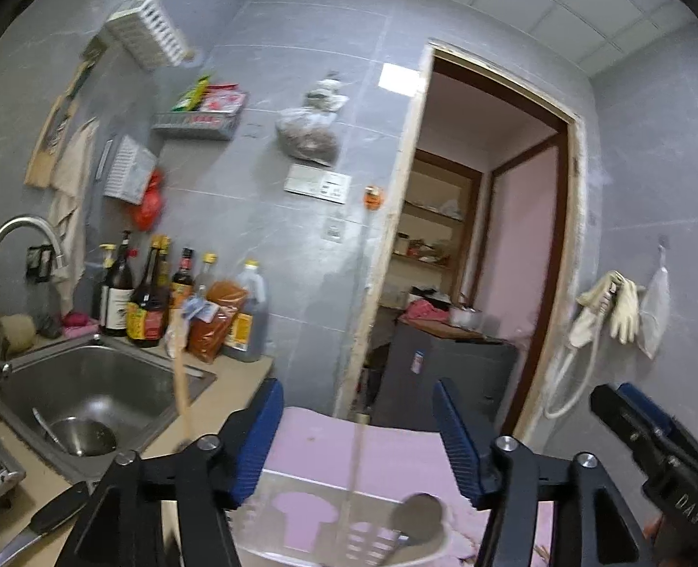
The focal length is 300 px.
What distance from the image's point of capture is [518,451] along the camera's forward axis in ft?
0.217

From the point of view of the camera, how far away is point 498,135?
1.810 meters

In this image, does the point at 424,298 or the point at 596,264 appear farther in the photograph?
the point at 424,298

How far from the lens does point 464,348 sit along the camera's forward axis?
1220mm

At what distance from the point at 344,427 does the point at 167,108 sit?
100.8 centimetres

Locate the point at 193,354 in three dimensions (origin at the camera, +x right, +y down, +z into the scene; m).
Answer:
(-0.371, 0.161, 0.630)

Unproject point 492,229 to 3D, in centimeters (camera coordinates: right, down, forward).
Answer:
(98.5, -38.4, 187.4)

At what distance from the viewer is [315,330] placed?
0.812 metres

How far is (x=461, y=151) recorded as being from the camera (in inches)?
81.04

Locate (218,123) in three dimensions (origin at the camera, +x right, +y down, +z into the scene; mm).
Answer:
(-352, -441, 673)

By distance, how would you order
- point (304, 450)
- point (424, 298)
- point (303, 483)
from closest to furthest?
point (303, 483)
point (304, 450)
point (424, 298)

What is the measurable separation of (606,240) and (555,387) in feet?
1.978

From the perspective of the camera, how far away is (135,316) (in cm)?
56.0

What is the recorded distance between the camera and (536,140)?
1.409 m

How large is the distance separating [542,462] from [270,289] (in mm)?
783

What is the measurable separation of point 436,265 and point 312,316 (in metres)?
1.573

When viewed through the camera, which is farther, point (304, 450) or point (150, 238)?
point (150, 238)

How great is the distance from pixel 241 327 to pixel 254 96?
709 millimetres

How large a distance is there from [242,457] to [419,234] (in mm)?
2241

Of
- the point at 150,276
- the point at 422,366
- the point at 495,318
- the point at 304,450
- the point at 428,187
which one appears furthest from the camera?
the point at 428,187

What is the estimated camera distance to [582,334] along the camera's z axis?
0.750 meters

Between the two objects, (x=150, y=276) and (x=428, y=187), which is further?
(x=428, y=187)

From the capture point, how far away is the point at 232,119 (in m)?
0.724
